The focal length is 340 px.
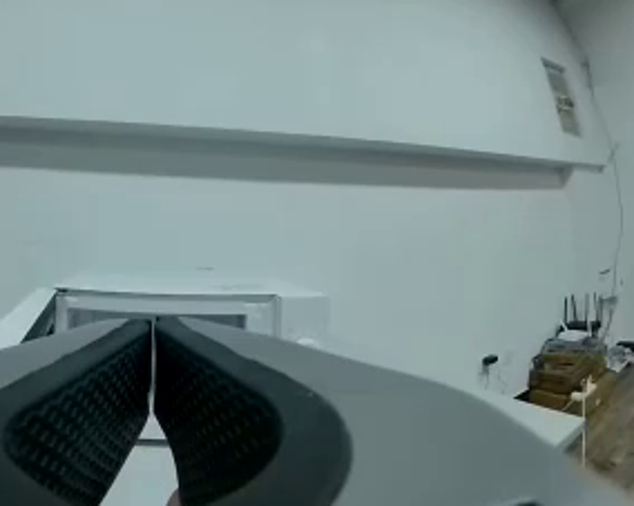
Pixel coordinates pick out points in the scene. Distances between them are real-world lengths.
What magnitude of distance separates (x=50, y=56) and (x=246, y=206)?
2.995 feet

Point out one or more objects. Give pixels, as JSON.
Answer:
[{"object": "microwave", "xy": [166, 310]}]

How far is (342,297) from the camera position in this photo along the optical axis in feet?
4.845

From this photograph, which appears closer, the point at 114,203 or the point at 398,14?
the point at 114,203

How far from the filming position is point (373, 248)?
5.073 feet

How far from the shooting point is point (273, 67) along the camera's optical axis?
1.155 metres

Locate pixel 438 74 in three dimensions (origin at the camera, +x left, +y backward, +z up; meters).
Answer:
(-0.651, -1.601, 0.807)

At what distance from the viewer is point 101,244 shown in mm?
995

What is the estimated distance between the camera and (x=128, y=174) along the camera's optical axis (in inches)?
40.30

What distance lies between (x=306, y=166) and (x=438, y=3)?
1295mm

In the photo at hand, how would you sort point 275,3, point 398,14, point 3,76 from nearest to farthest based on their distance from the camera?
point 3,76
point 275,3
point 398,14

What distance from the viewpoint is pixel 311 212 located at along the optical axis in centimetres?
139.0

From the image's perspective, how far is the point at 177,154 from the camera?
110.9 cm

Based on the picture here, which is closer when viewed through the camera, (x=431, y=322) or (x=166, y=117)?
(x=166, y=117)

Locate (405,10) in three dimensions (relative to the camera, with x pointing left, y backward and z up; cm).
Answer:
(-55.0, -153.1, 115.2)

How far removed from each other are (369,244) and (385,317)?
1.065 ft

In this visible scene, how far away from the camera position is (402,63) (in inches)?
58.39

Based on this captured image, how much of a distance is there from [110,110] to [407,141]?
3.917ft
